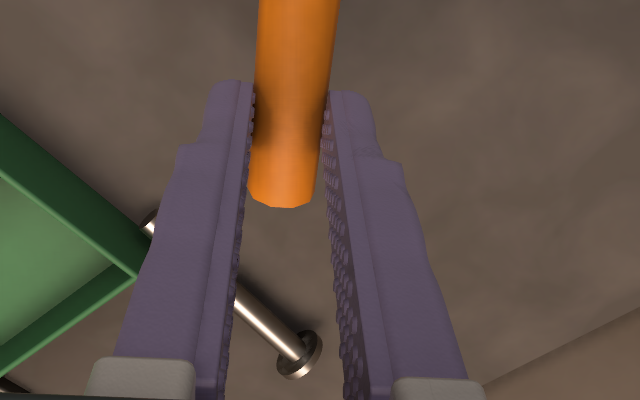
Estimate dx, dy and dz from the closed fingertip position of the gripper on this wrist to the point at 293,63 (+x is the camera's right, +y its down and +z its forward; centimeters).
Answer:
(0.2, -1.0, -1.8)

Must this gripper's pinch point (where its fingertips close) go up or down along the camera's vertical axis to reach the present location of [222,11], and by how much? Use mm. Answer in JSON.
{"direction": "up", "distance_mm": 43}

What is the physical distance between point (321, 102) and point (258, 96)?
17 mm

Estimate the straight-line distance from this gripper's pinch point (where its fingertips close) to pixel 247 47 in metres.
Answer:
0.067

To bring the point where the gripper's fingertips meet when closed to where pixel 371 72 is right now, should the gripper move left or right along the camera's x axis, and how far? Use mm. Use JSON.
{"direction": "right", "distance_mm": 28}

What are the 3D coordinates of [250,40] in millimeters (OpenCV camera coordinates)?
(-25, -58, 221)

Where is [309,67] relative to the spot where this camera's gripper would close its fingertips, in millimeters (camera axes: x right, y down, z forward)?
(6, -9, -17)

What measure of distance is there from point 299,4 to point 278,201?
5.5 centimetres

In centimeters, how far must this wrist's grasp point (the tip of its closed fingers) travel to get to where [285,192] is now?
2.2

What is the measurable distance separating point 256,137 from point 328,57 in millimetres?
30

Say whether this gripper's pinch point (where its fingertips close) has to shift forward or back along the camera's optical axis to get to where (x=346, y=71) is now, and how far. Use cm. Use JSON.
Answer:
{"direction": "forward", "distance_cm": 6.3}

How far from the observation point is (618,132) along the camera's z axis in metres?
0.250

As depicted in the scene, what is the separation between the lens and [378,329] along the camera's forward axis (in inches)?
3.51

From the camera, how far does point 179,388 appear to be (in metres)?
0.072

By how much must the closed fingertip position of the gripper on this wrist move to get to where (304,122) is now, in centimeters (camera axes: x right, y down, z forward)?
(0.5, 0.4, -0.9)

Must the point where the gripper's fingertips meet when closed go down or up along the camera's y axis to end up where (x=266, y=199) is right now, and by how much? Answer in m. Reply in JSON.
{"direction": "down", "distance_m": 0.024}

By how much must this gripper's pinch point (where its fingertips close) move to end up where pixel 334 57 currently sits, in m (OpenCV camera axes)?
(0.014, -0.030, 0.060)

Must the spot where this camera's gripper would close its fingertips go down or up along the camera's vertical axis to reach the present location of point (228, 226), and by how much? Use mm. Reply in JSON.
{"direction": "down", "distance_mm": 28}

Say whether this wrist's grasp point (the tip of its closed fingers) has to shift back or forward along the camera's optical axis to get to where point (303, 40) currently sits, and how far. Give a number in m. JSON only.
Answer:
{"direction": "back", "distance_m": 0.021}

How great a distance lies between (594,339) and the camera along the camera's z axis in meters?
1.434
